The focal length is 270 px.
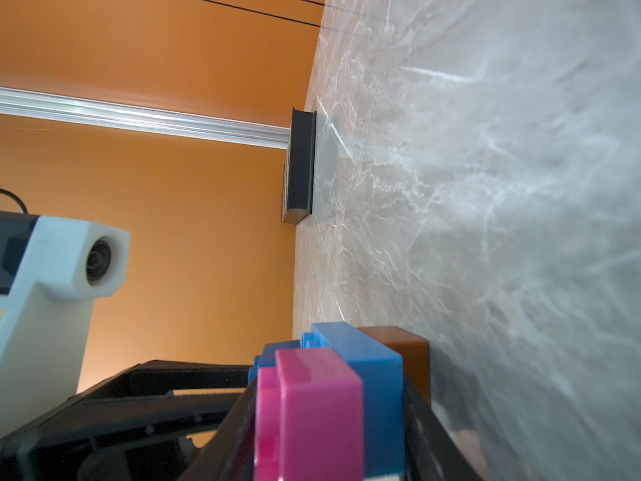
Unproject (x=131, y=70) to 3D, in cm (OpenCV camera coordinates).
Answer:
(-40.9, -34.4, 59.6)

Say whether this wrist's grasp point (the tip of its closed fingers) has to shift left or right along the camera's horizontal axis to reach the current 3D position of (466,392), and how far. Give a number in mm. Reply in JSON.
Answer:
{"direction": "right", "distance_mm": 41}

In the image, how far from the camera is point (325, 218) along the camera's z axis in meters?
0.319

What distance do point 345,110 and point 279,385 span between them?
0.776ft

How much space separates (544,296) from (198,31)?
0.646 m

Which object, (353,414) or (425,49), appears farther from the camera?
(425,49)

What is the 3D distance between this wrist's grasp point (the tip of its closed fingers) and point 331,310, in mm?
172

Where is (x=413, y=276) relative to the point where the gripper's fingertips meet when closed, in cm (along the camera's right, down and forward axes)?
(3.6, -3.4, 2.2)

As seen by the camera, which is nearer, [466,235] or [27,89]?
[466,235]

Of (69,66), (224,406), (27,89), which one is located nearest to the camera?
(224,406)

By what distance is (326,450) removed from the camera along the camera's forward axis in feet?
0.206

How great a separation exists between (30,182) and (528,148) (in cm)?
93.4

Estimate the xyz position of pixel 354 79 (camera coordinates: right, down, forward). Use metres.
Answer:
(0.029, -0.128, 0.226)

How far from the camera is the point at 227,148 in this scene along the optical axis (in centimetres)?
74.5

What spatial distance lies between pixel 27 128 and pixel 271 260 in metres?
0.642

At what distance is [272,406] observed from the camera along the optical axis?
0.225ft

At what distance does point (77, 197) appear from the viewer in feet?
2.169

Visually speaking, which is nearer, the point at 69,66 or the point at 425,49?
the point at 425,49

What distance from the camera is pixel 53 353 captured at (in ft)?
0.401

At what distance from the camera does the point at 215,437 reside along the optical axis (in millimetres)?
68

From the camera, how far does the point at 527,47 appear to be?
0.217ft

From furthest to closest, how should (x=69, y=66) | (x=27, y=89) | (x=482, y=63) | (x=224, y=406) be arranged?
(x=27, y=89), (x=69, y=66), (x=224, y=406), (x=482, y=63)

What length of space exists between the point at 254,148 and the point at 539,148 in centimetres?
76.6

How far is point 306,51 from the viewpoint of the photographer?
0.527m

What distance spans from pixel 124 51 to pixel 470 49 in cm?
70.7

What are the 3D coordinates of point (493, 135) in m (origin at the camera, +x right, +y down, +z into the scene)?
(0.051, -0.029, 0.076)

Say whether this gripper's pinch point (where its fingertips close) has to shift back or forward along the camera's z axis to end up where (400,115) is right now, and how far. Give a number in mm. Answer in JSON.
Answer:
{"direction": "forward", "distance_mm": 41}
